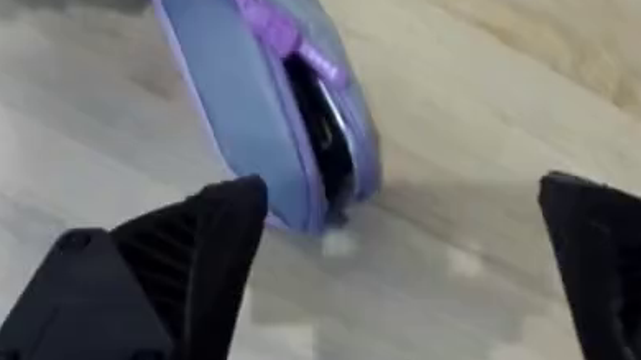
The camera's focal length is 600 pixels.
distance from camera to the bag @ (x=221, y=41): 31.1 centimetres.
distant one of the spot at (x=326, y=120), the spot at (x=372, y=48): The spot at (x=372, y=48).
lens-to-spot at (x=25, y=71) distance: 38.9 centimetres.
